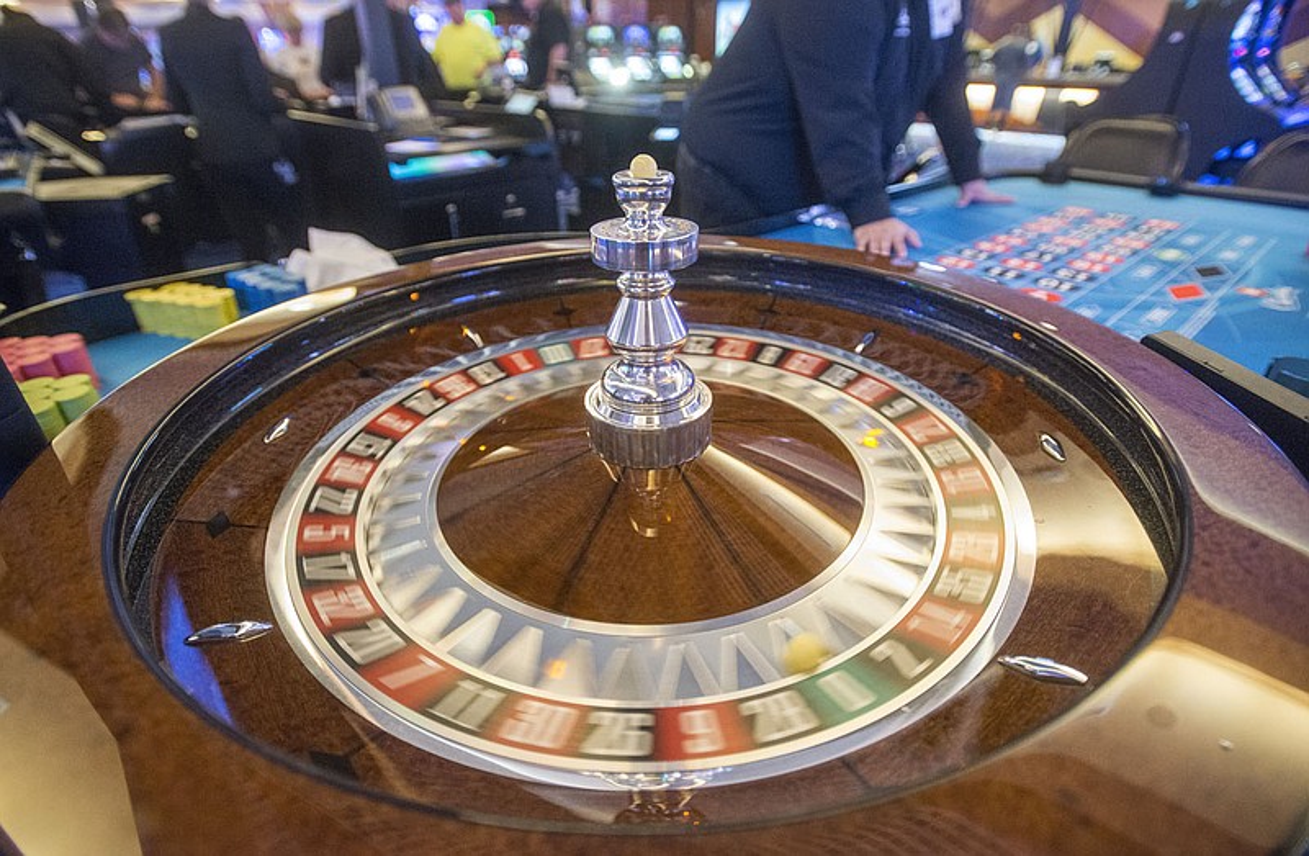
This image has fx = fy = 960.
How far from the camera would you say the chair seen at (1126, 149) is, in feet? 10.0
